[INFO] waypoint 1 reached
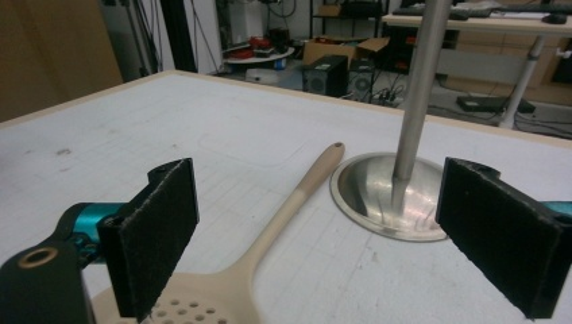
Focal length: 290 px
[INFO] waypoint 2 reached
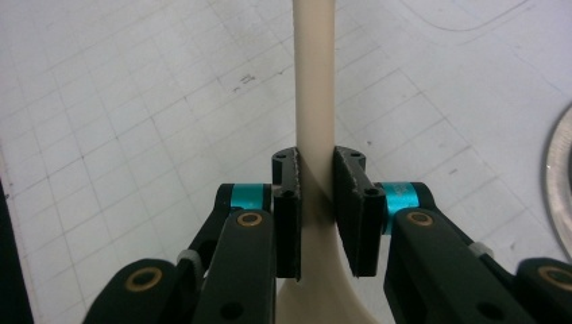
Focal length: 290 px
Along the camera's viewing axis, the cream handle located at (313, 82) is nine centimetres out.
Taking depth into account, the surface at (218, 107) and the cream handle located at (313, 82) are ten centimetres apart.
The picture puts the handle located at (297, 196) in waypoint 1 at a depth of twenty-nine centimetres.
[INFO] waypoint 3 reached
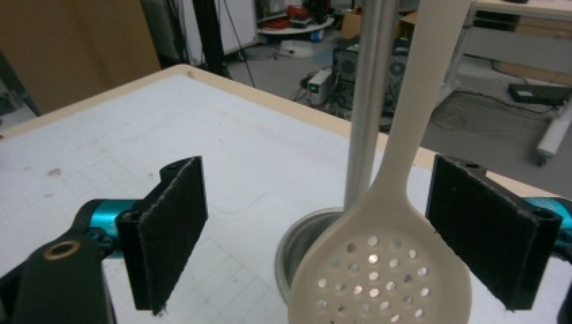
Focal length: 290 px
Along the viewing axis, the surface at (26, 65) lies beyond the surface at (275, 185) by one hundred eighteen centimetres.
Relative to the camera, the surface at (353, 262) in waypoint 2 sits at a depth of eight centimetres.
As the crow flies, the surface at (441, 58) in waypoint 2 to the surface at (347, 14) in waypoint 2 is six centimetres.
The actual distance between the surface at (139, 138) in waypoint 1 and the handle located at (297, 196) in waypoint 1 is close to twenty-eight centimetres.
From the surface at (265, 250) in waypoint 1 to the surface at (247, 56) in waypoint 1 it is two hundred eighty-eight centimetres.
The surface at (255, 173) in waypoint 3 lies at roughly forty-two centimetres from the camera.
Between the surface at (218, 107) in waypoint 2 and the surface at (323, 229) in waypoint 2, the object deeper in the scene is the surface at (218, 107) in waypoint 2.
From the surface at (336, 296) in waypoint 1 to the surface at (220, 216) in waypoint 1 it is thirteen centimetres.
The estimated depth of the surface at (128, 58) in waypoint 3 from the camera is one hundred eighty-seven centimetres.
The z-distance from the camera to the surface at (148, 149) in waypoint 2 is seventeen centimetres.
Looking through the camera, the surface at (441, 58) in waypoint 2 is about seventeen centimetres away.
